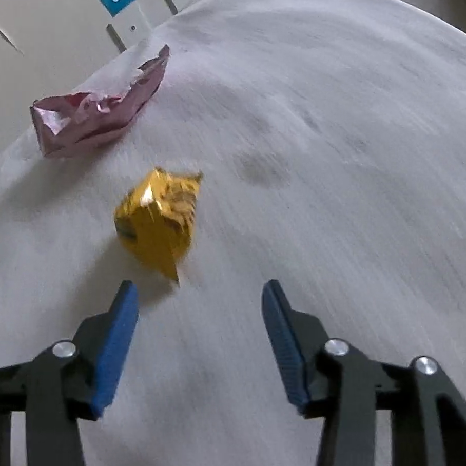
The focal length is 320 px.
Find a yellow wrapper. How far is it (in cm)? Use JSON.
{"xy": [159, 220], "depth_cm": 14.8}
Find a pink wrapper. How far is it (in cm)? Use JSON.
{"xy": [95, 117], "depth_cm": 21.5}
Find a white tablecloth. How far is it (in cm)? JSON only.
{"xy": [383, 194], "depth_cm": 14.6}
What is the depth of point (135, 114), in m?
0.236
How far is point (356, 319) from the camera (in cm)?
12.5
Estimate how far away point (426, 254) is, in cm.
12.4
